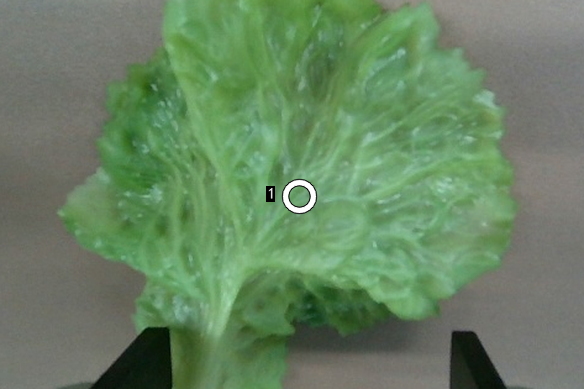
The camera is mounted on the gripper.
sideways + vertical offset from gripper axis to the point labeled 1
0.2 cm left and 5.6 cm up
